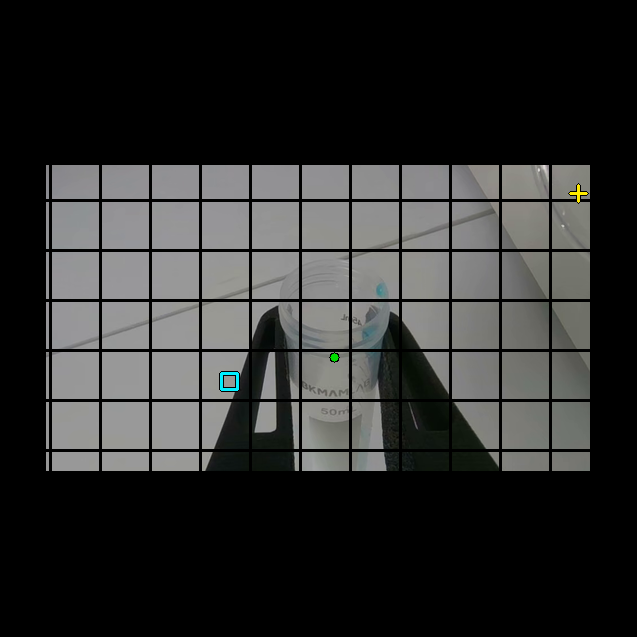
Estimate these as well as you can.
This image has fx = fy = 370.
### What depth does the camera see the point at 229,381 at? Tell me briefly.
The z-distance from the camera to the point at 229,381 is 37.8 cm.

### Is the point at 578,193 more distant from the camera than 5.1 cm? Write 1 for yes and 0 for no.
1

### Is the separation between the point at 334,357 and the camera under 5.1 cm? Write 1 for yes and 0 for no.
0

